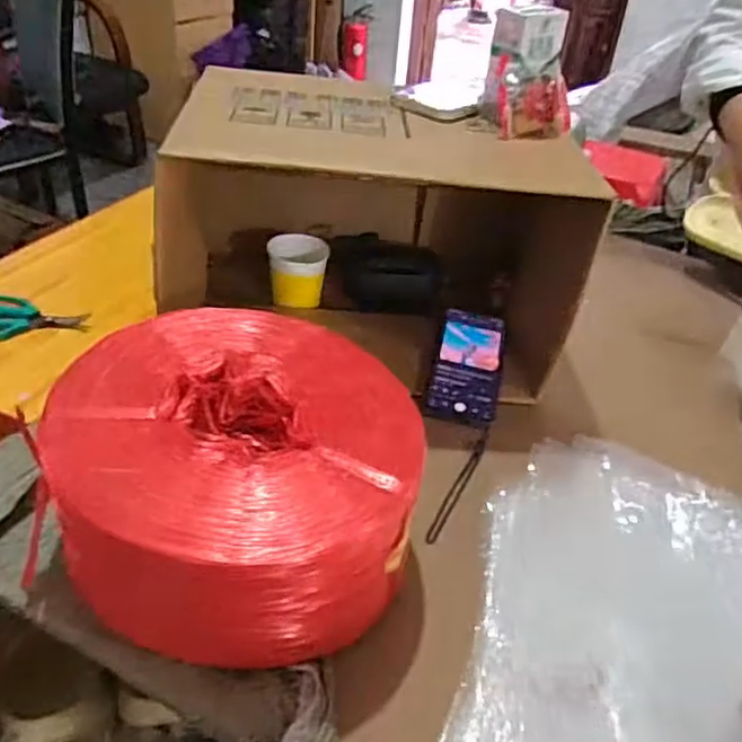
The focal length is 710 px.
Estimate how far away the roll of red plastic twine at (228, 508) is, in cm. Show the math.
Edges: (39, 469), (425, 469)
True span across the view ≈ 30.2 cm
Span in the image = 425 − 39 = 386 px
Distance from the camera = focal length × true span / span in the image = 710 × 30.2 / 386 = 55.5 cm
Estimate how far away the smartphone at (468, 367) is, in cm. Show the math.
Edges: (479, 314), (456, 420)
True span across the view ≈ 12.0 cm
Span in the image = √((479 − 456)² + (420 − 314)²) = 108 px
Distance from the camera = focal length × true span / span in the image = 710 × 12.0 / 108 = 78.9 cm
